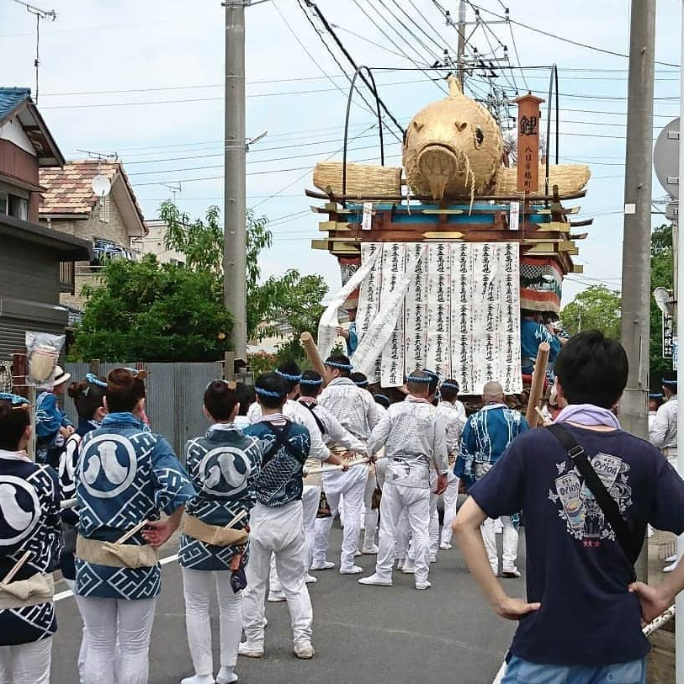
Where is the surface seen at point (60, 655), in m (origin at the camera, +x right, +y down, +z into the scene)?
(-1.87, 2.08, 7.39)

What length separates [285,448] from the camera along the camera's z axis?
749 centimetres

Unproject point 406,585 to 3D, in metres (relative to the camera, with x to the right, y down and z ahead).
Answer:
(0.59, 2.24, 10.21)

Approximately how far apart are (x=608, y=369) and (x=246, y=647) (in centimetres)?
450

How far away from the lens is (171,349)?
17243mm

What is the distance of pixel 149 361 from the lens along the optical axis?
17.3 metres

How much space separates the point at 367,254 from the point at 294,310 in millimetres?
17562

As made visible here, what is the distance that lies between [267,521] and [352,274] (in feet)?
25.4

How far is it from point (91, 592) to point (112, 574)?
0.48 ft

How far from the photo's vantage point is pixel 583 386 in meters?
3.74

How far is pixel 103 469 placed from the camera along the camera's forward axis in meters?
5.51

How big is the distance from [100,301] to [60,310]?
9.85ft

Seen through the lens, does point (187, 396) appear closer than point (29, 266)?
No

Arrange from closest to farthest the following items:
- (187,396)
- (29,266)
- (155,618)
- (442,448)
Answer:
1. (155,618)
2. (442,448)
3. (29,266)
4. (187,396)

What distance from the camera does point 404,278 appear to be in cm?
1441

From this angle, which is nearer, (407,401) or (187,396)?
(407,401)

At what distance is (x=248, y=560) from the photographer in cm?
747

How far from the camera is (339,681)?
6.91m

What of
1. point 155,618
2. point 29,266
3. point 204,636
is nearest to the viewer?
point 204,636

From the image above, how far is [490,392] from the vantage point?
35.1 ft

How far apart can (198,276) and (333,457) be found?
32.1 feet

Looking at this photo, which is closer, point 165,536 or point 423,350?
point 165,536

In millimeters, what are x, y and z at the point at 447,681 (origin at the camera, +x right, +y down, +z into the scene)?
(657, 2124, 6964)
